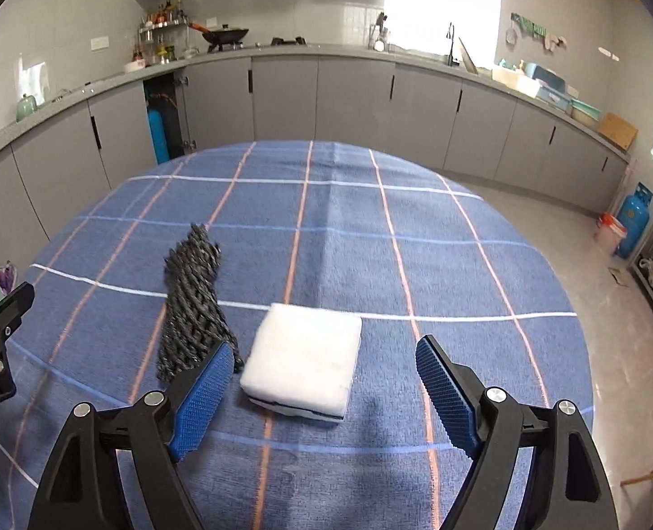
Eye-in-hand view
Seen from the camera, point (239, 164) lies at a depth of 343 millimeters.
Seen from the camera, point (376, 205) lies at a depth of 286 millimeters.
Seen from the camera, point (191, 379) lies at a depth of 78 millimeters.
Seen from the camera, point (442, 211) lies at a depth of 284 millimeters.
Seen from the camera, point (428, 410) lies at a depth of 135 millimeters.
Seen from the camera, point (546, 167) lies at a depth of 1523 millimeters.
